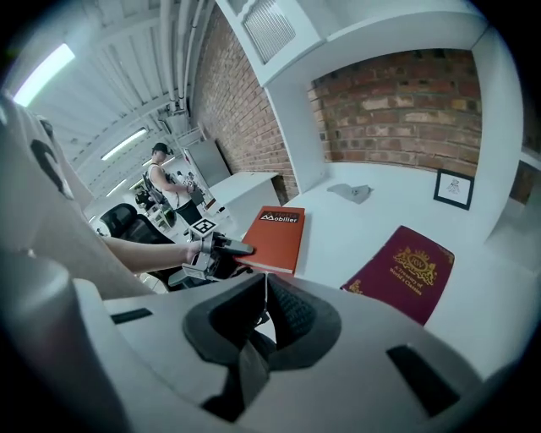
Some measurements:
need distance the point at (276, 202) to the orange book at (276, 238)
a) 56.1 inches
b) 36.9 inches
b
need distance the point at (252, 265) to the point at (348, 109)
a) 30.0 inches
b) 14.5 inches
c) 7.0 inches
a
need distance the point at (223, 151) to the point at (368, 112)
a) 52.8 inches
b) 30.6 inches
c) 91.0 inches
c
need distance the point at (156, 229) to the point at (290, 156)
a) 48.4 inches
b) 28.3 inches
a
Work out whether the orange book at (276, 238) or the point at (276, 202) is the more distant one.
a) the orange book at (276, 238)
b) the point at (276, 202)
b
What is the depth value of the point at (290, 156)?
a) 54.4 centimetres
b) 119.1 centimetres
a
